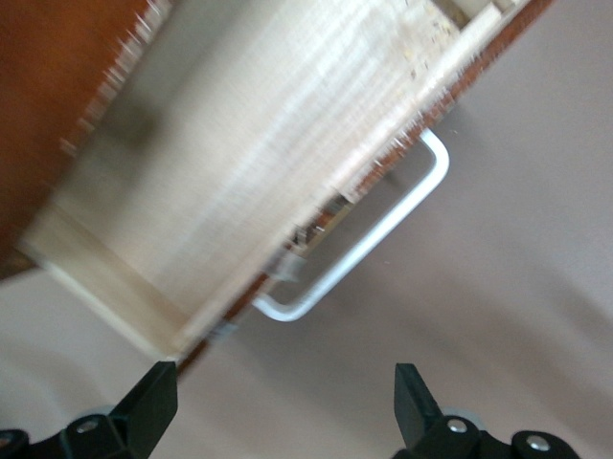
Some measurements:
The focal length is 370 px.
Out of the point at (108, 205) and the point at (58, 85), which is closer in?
The point at (58, 85)

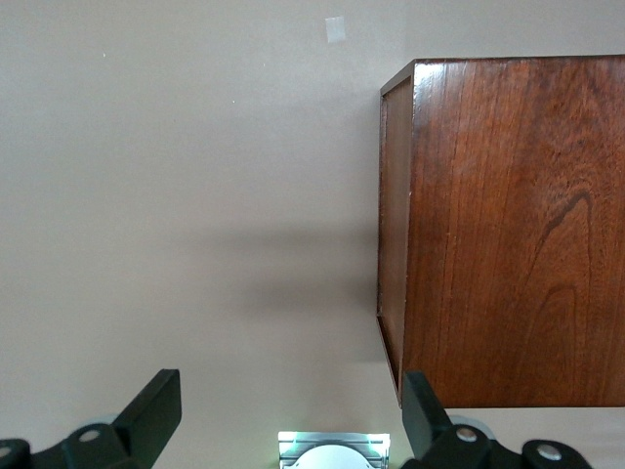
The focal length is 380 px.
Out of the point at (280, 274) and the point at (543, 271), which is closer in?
The point at (543, 271)

